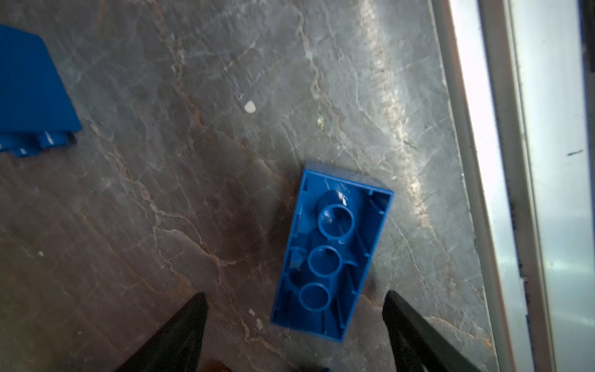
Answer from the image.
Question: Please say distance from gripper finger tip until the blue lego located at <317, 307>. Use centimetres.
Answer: 1.3 cm

